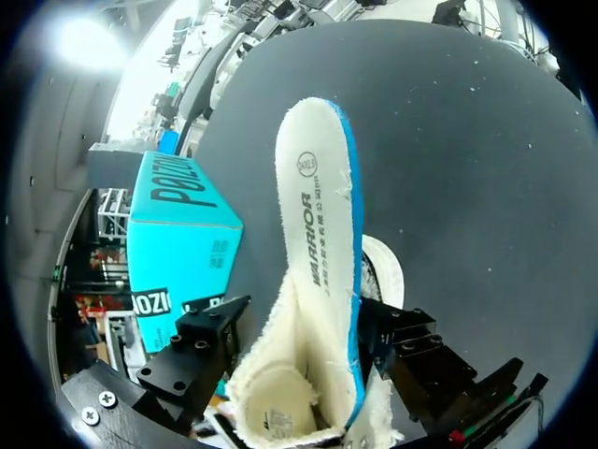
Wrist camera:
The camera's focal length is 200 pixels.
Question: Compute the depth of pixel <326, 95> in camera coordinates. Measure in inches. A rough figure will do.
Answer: 7 inches.

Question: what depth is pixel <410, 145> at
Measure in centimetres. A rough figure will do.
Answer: 13 centimetres, roughly.

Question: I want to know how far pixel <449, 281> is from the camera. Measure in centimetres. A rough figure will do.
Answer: I'd say 11 centimetres.

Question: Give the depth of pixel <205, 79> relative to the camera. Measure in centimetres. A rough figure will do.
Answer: Close to 72 centimetres.

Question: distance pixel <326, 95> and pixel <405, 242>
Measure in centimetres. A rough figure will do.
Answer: Around 18 centimetres, point to point.

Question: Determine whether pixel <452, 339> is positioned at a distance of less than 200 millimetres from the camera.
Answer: Yes.

